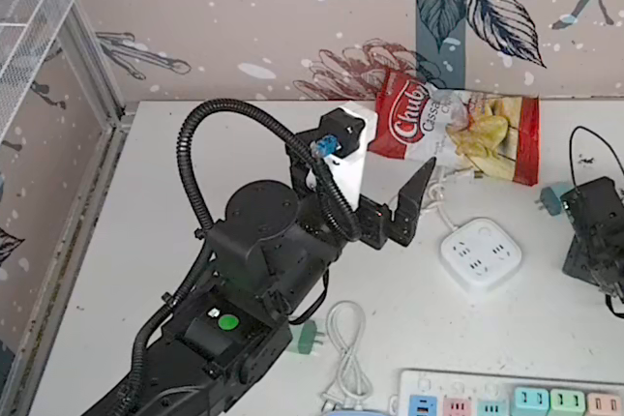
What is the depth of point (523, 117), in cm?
117.5
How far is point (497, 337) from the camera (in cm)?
95.9
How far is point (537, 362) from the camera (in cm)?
92.8
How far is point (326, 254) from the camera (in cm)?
61.6
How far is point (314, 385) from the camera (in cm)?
90.7
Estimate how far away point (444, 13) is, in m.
1.15
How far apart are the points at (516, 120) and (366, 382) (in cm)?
49.2
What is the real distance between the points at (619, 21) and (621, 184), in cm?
38.2
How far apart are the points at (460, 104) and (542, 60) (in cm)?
17.3
